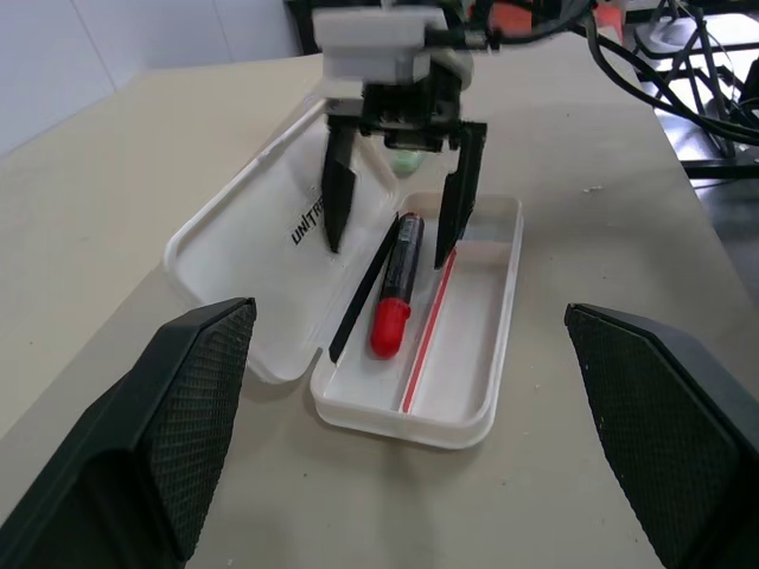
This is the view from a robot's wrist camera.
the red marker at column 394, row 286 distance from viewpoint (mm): 265
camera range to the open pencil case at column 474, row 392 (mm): 222
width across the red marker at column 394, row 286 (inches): 0.6
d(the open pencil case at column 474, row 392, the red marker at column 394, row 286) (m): 0.076
